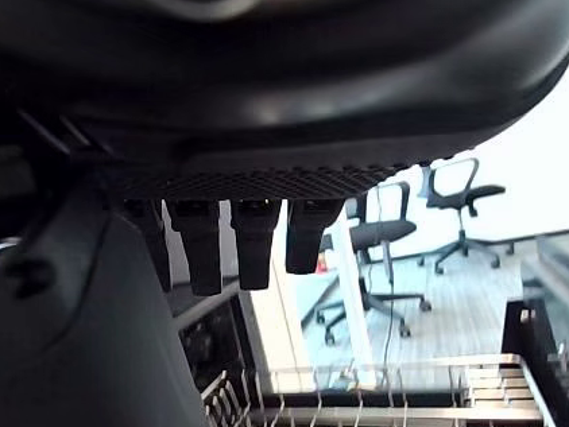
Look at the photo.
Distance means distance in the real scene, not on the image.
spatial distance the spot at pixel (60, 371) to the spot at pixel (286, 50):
0.05 metres
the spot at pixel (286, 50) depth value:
0.05 metres
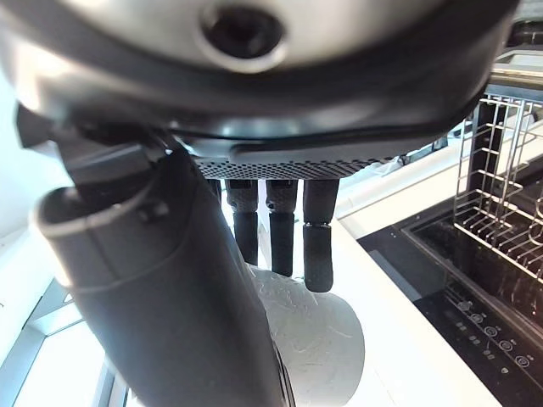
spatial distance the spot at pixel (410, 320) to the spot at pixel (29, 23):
0.46 metres
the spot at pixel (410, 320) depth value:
0.38 metres
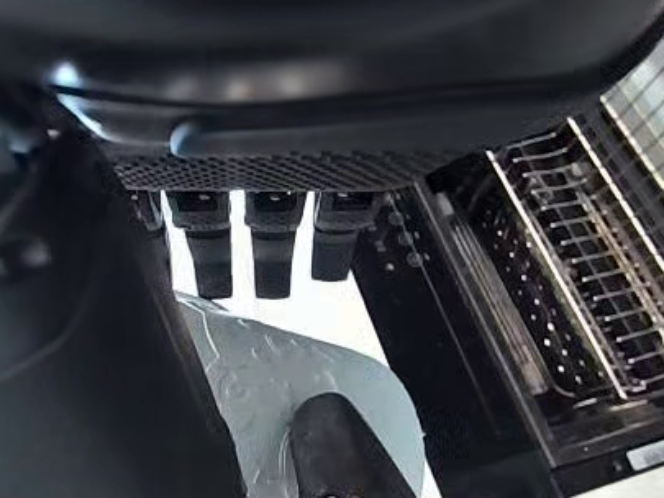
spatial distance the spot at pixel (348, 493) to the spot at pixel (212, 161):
0.06 metres
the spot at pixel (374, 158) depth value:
0.08 metres
